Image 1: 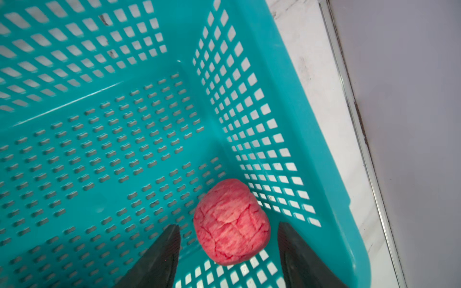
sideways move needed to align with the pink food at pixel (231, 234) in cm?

Right 0.5 centimeters.

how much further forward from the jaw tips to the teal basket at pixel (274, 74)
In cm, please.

4.0 centimeters.

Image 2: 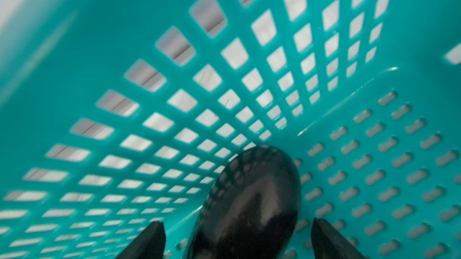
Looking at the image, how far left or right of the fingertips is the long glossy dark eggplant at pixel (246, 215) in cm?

Right 0.6 centimeters.

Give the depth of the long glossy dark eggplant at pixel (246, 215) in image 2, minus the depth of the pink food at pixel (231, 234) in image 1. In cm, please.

-4.5 centimeters.

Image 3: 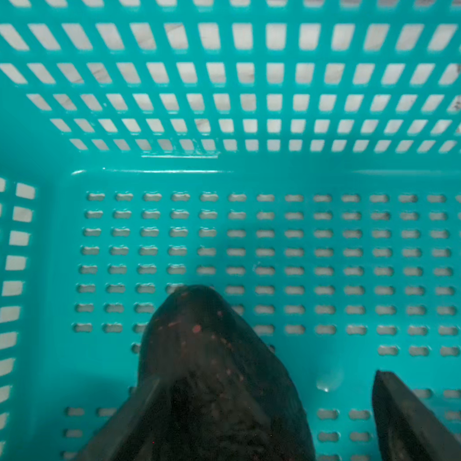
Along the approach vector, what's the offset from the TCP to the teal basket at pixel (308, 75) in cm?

6.0 centimeters.

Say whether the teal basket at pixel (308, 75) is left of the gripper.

No.

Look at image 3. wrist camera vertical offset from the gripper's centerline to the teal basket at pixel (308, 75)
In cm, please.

Up 8.1 centimeters.

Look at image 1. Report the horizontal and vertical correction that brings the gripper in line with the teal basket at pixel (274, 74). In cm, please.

Right 2.9 centimeters, up 7.6 centimeters.

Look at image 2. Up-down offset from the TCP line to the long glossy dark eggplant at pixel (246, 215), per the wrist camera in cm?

Up 1.5 centimeters.

